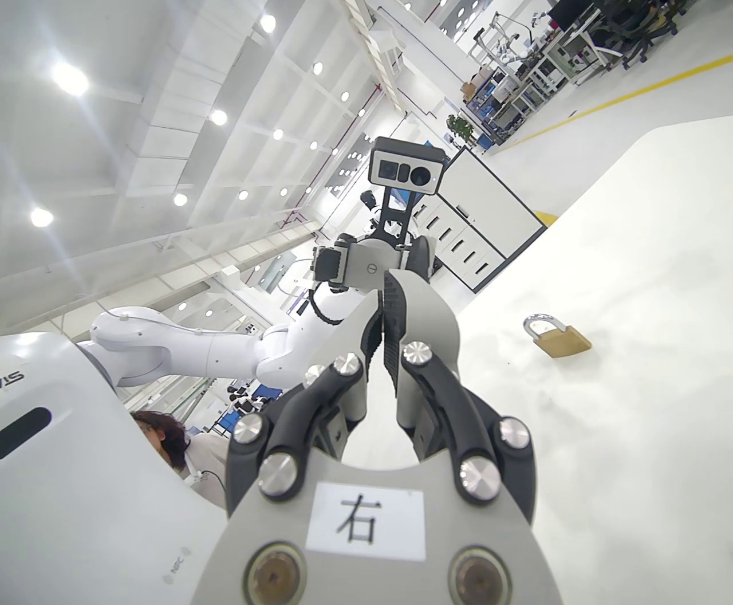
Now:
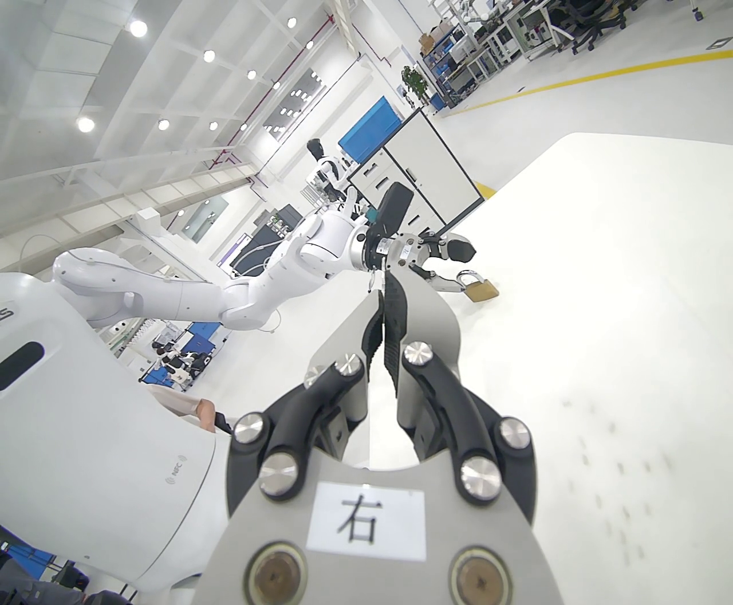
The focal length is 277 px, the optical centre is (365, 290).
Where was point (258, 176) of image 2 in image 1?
[321, 231]
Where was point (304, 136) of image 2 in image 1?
[361, 191]
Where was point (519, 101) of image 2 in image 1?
[577, 125]
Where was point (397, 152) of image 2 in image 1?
[447, 192]
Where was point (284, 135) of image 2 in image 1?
[343, 193]
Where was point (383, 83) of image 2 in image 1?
[430, 134]
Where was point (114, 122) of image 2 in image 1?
[203, 196]
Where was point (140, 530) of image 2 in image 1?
out of view
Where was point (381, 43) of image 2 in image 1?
[425, 100]
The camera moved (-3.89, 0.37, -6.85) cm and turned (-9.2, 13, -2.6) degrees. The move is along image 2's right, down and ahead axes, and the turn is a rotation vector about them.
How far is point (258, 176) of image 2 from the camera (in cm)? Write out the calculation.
Match in image 1: (321, 231)
Lens distortion: small
With the camera's turn undone = (321, 231) rotated by (9.2, -13, 2.6) degrees = (253, 173)
Disparity in x = 253 - 258 = -5 px, too small to triangulate
Estimated depth ≈ 582.3 cm
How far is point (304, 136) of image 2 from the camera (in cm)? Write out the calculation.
Match in image 1: (361, 191)
Lens distortion: small
With the camera's turn undone = (361, 191) rotated by (9.2, -13, 2.6) degrees = (300, 132)
Disparity in x = 300 - 304 = -4 px, too small to triangulate
Estimated depth ≈ 575.5 cm
